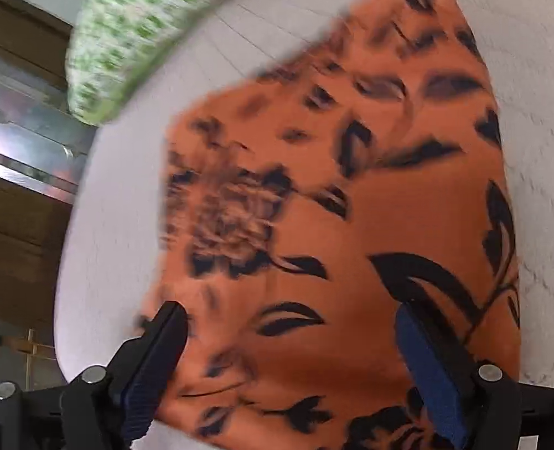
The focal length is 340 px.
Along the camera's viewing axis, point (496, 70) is 15.2 centimeters out.
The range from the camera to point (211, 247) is 18.3 centimeters.
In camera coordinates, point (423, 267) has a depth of 11.1 centimeters.
